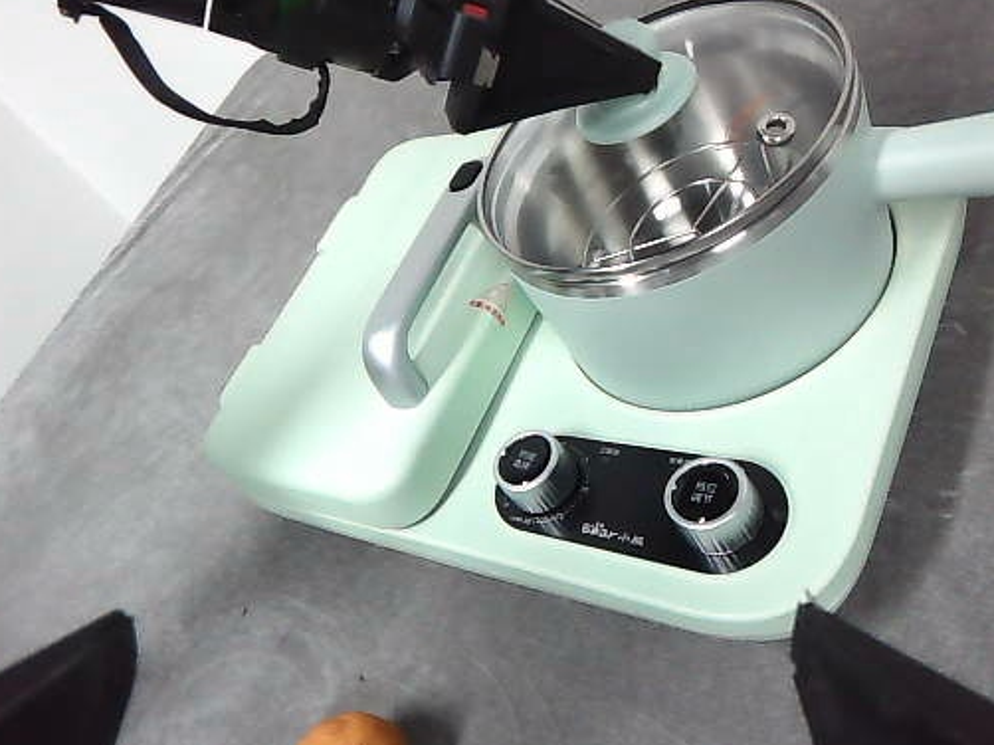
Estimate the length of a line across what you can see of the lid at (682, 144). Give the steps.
Physical size: about 15.3 cm
Endpoints: (519, 274), (837, 22)
Apparent size = sqrt((837 - 519)^2 + (274 - 22)^2) = 406 px
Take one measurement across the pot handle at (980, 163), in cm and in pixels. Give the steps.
Physical size: about 2.7 cm
Endpoints: (974, 118), (985, 194)
Apparent size = sqrt((985 - 974)^2 + (194 - 118)^2) = 77 px
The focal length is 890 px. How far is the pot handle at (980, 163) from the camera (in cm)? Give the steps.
Depth = focal length * physical size / apparent size = 890 * 2.7 / 77 = 31.2 cm
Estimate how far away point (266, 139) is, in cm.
92.9
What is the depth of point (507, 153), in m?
0.401
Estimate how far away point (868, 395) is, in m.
0.352
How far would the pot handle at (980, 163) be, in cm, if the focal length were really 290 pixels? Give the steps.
Depth = focal length * physical size / apparent size = 290 * 2.7 / 77 = 10.2 cm
